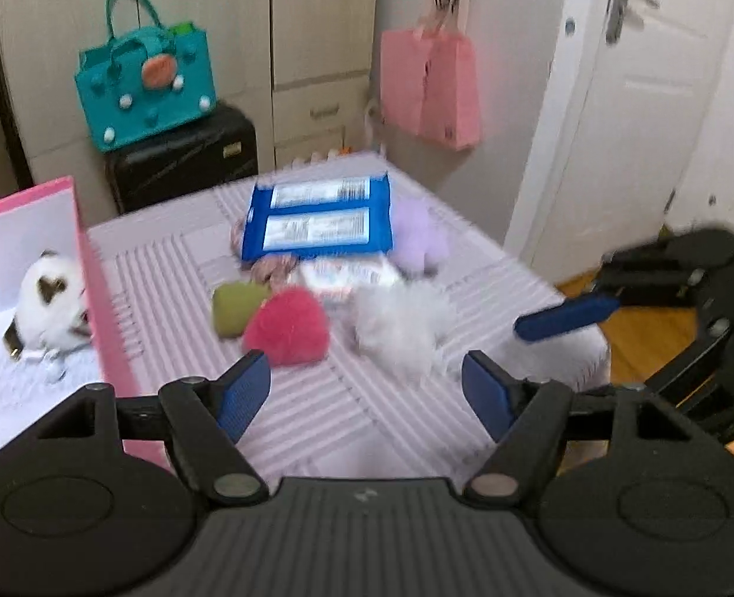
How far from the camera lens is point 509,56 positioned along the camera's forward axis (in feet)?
2.667

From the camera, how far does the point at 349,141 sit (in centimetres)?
136.4

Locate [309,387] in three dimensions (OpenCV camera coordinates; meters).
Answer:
(-0.041, 0.064, 0.310)

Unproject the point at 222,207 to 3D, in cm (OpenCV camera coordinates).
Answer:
(-15.9, -9.8, 45.5)

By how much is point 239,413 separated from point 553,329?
0.173m

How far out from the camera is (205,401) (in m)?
0.108

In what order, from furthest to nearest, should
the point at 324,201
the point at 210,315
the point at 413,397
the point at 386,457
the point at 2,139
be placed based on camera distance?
the point at 2,139 → the point at 324,201 → the point at 210,315 → the point at 413,397 → the point at 386,457

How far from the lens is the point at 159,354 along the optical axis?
31.5 cm

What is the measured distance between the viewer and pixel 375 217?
14.31 inches

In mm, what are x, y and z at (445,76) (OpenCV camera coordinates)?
(185, -509, 915)

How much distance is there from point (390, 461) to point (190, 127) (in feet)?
2.856

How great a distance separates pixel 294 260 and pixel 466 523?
324 millimetres

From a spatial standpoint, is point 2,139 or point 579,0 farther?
point 2,139

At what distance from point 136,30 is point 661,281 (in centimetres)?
100.3

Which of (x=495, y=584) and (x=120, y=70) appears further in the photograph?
(x=120, y=70)

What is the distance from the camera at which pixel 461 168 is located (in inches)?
42.92

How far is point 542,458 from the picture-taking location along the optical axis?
2.81 inches

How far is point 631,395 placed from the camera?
0.297 ft

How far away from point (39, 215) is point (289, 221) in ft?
0.727

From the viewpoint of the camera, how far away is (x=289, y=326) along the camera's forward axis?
304 mm

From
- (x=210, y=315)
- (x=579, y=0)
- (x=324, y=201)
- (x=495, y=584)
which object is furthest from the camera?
(x=579, y=0)

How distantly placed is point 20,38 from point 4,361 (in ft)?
2.728

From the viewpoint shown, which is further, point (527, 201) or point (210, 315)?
point (527, 201)
